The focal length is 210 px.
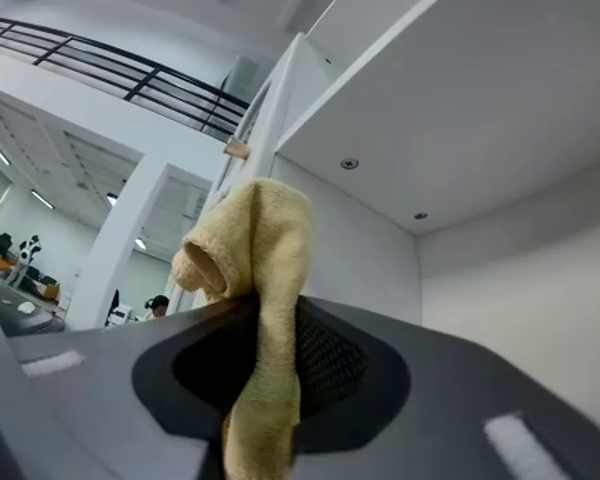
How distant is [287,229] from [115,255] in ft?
4.966

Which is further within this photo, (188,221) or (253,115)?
(188,221)

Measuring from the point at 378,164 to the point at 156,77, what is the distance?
8.831 ft

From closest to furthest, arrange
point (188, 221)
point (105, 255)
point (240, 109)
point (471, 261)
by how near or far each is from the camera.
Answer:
point (471, 261), point (105, 255), point (240, 109), point (188, 221)

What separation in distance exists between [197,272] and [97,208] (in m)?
5.006

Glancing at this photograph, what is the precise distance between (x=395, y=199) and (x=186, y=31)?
3316 millimetres

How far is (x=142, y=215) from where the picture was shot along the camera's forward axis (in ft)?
4.167

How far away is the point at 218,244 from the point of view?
0.101 meters

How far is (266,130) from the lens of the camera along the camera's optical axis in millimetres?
166

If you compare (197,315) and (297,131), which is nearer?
(197,315)

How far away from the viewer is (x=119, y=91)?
1357 millimetres

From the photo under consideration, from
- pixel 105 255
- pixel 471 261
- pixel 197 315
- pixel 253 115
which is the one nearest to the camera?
pixel 197 315

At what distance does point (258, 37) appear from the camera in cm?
203.6

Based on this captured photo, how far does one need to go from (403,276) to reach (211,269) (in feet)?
0.710

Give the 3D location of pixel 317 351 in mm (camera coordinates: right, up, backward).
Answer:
(8, -50, -92)

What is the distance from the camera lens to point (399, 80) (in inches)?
3.66

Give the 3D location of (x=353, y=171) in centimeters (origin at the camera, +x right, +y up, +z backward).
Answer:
(4.8, 5.9, -17.5)

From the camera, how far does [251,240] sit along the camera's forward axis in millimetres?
109

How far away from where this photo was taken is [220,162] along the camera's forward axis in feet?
5.349

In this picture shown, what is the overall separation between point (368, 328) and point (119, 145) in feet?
6.609

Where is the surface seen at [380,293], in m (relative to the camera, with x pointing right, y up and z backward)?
(0.079, -0.054, -0.205)

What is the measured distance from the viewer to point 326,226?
0.180 metres

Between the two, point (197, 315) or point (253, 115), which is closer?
point (197, 315)
